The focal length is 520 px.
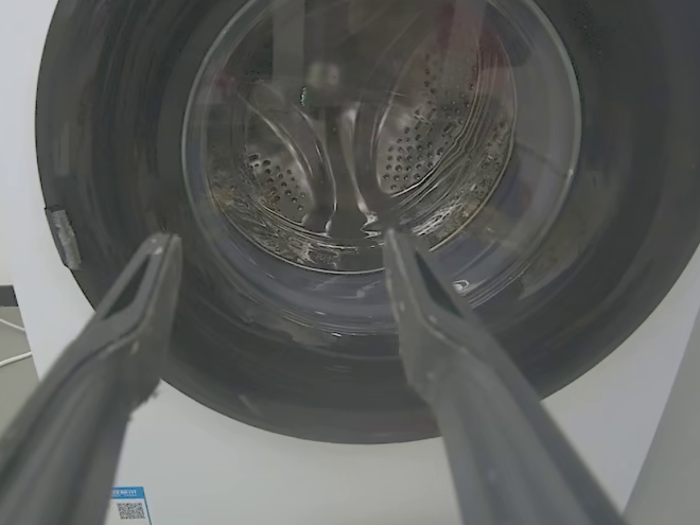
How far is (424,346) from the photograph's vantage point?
0.262ft

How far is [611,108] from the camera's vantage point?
385 millimetres

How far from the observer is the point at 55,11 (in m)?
0.300

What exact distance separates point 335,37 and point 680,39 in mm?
235

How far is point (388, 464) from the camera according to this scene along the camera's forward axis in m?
0.566

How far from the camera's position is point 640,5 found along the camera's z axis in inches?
13.47

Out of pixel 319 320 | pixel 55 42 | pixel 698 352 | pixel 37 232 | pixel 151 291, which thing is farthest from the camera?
pixel 698 352

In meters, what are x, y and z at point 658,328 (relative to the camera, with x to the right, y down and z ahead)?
(0.288, 0.061, 0.519)

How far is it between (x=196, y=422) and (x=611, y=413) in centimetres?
41.9

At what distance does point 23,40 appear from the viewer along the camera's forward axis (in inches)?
12.76

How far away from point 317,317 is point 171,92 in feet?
0.770

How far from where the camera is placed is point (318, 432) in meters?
0.480

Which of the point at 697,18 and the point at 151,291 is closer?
the point at 151,291

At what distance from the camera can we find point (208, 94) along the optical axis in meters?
0.377

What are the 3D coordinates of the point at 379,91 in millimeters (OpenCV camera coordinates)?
(24, -142, 424)

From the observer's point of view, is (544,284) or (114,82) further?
(544,284)

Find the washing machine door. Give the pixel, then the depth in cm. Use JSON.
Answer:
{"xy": [387, 112], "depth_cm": 43.6}

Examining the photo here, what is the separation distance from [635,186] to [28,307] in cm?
50.1
